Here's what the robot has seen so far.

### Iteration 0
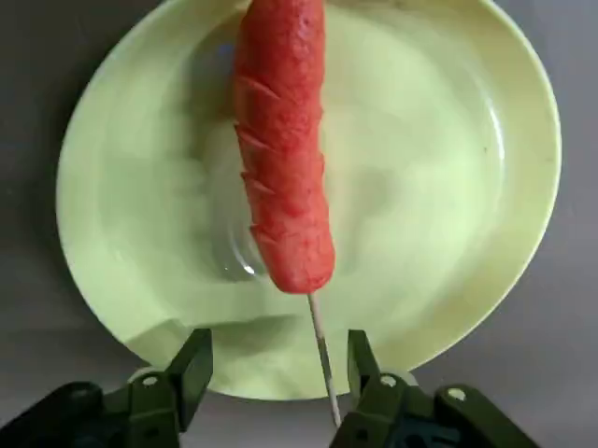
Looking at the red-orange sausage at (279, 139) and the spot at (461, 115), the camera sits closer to the red-orange sausage at (279, 139).
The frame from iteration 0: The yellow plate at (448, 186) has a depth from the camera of six inches.

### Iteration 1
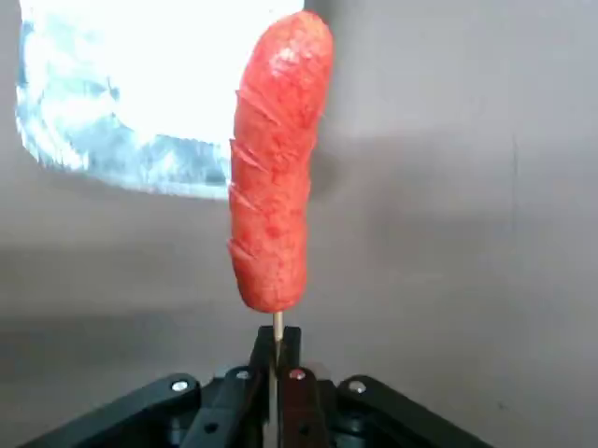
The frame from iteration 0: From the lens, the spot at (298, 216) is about five inches away.
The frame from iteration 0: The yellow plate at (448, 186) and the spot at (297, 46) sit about four inches from each other.

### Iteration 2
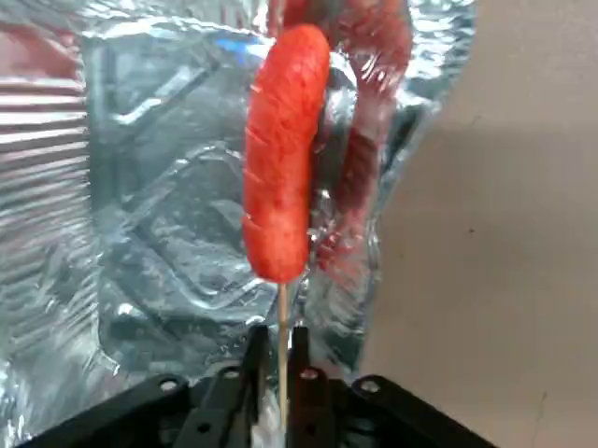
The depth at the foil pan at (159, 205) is seven inches.
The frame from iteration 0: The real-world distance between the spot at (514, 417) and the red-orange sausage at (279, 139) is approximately twelve inches.
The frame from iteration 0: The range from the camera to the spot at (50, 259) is six inches.

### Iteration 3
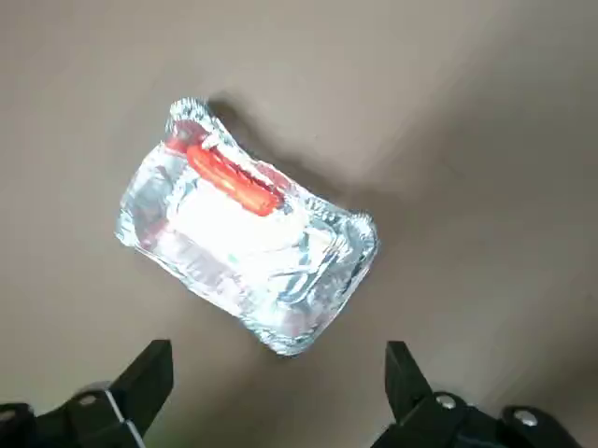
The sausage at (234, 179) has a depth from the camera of thirteen inches.
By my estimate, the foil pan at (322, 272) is fourteen inches from the camera.
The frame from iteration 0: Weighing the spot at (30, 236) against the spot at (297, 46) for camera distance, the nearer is the spot at (297, 46).
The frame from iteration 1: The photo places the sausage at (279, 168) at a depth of four inches.
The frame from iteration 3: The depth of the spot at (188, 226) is fourteen inches.
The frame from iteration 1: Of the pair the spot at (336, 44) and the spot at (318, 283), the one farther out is the spot at (318, 283).
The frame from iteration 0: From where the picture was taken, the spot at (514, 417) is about eleven inches away.
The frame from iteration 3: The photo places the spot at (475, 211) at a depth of thirteen inches.
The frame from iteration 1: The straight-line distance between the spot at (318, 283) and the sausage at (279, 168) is six inches.
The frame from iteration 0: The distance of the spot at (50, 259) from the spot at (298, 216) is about four inches.
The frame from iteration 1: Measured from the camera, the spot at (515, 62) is eight inches away.
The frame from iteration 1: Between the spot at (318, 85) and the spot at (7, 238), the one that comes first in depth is the spot at (318, 85).
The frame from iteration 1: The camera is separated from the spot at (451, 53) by eight inches.
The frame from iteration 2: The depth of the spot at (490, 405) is eight inches.
